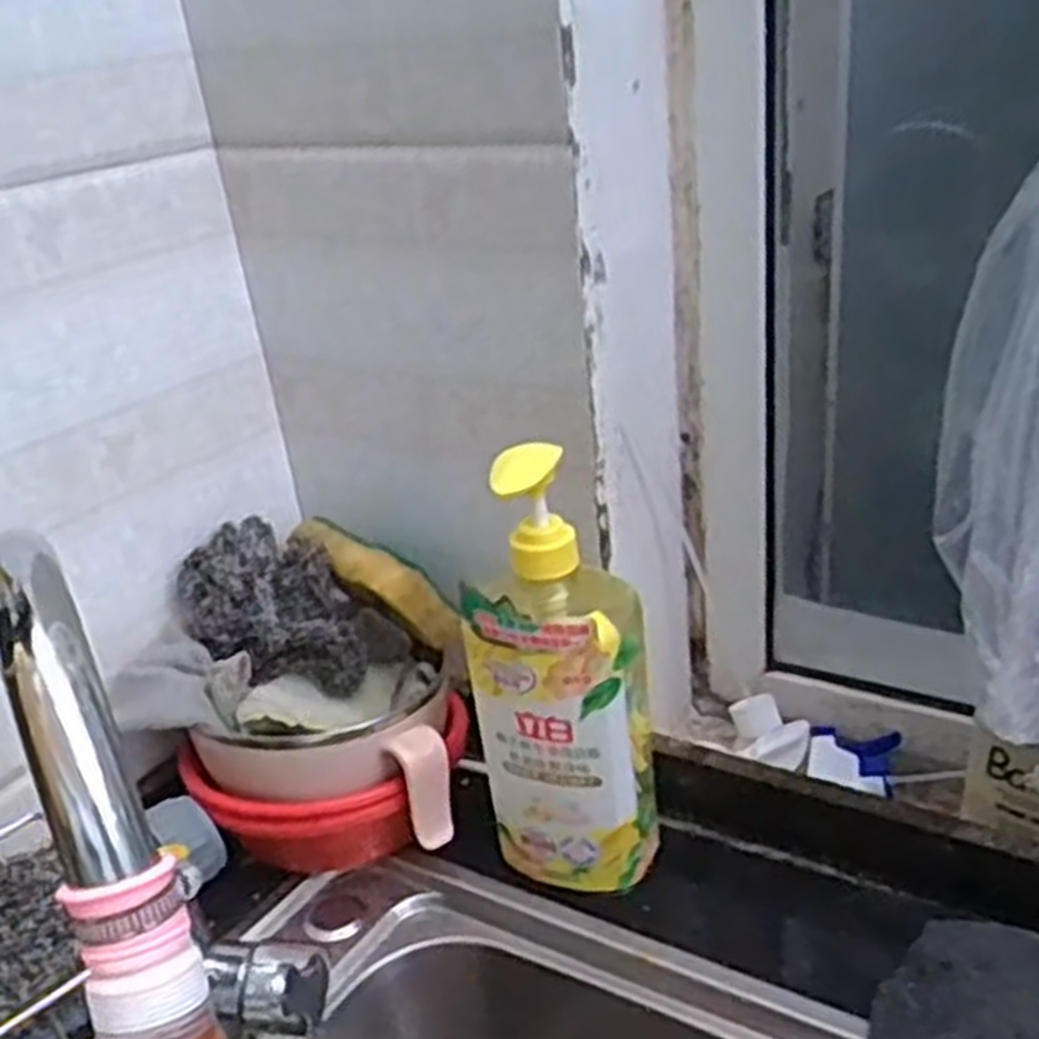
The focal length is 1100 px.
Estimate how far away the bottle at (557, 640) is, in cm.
60.7
